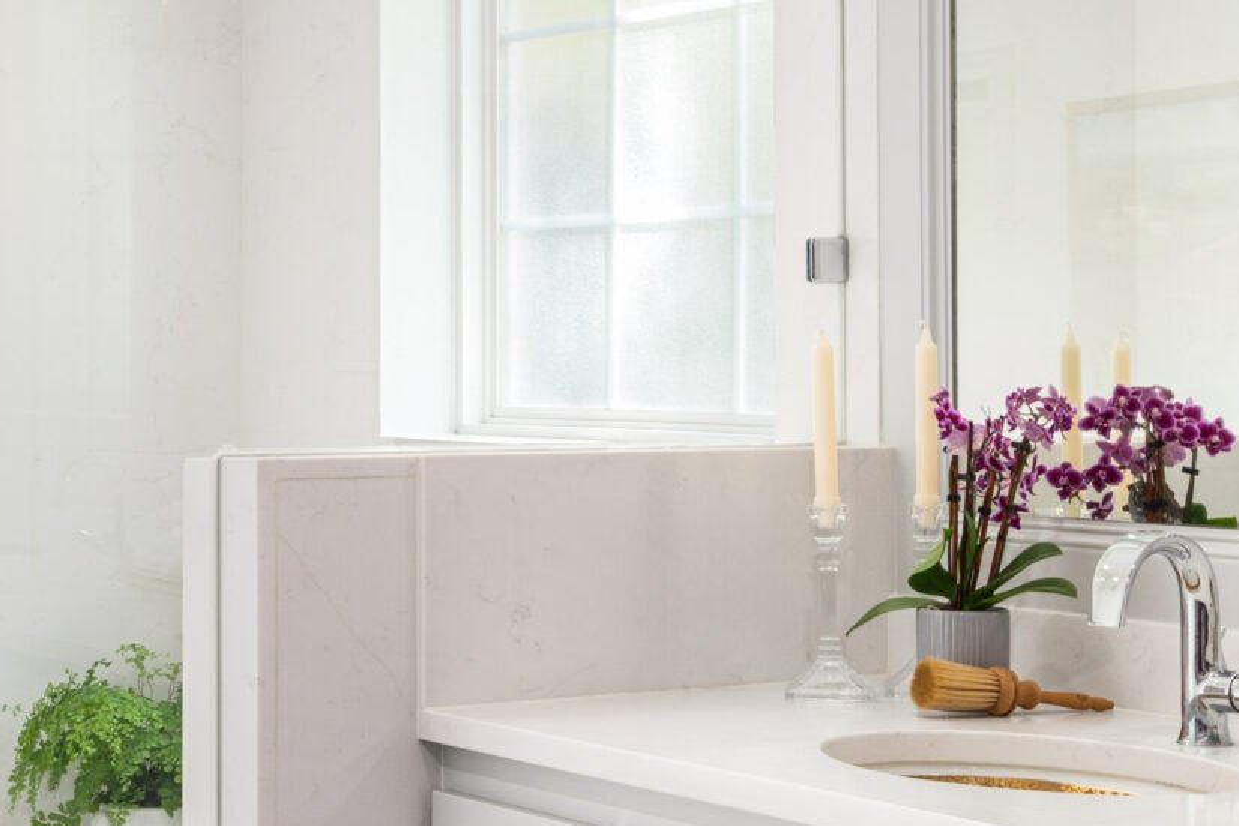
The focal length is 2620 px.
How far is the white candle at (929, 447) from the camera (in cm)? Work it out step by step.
Edges: (926, 329), (925, 544)
True size ~ 21.8 cm
Apparent size = sqrt((926 - 925)**2 + (544 - 329)**2) = 215 px
Distance from the camera = focal length * true size / apparent size = 2620 * 21.8 / 215 = 265.7 cm
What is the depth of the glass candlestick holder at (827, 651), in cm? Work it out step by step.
Edges: (829, 514), (829, 701)
True size ~ 17.7 cm
Apparent size = 701 - 514 = 187 px
Distance from the camera = focal length * true size / apparent size = 2620 * 17.7 / 187 = 248.0 cm
